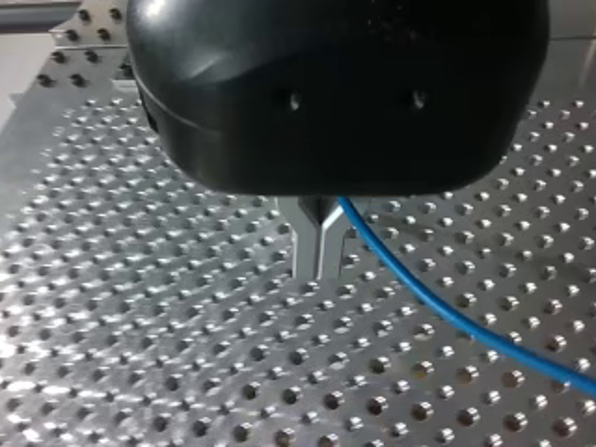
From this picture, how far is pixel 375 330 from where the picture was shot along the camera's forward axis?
0.290 meters

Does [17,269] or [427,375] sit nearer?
[427,375]

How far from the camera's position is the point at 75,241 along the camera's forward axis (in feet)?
1.136

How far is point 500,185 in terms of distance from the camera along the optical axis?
33.9 centimetres

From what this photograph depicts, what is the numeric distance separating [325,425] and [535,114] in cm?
24.0

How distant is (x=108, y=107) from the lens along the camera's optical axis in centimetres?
42.6

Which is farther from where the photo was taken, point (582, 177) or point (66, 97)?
point (66, 97)

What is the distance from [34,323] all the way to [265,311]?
0.131m

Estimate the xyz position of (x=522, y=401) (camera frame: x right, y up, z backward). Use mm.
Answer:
(101, -80, -258)

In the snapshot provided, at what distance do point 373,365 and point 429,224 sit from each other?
0.299 ft

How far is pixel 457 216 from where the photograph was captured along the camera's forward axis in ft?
1.066

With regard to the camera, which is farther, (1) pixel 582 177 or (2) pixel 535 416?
(1) pixel 582 177

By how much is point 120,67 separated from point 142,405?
0.277 metres

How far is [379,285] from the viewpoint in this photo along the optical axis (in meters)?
0.303

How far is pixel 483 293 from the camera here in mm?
294

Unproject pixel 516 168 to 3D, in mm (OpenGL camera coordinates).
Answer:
(129, 32, -343)

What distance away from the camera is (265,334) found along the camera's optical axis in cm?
29.2

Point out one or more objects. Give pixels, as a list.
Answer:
- blue cable (468, 326)
